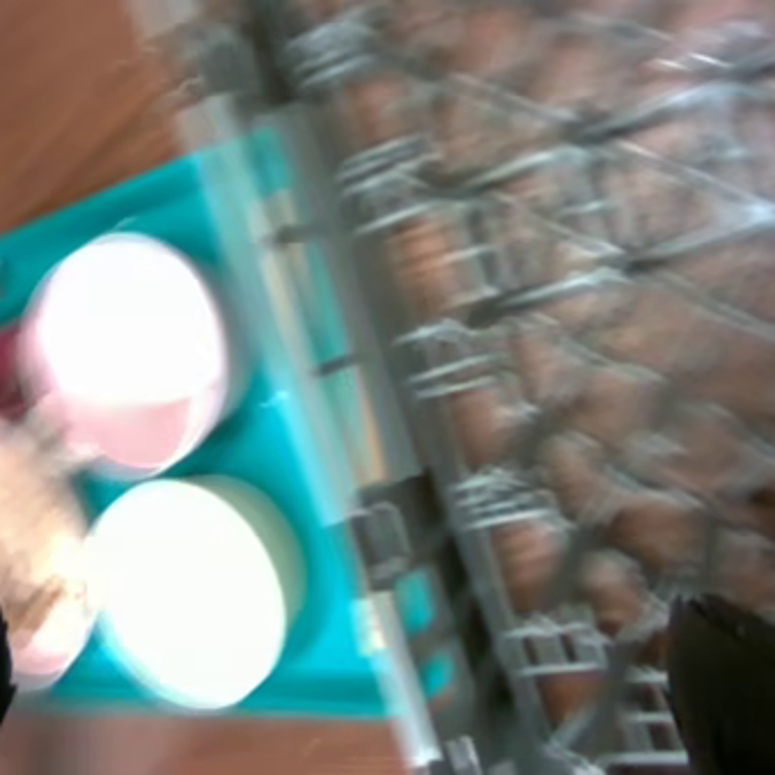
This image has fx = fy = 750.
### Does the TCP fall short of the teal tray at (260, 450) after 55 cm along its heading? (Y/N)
N

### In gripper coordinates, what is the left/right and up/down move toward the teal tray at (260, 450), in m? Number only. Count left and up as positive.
+0.044, -0.143

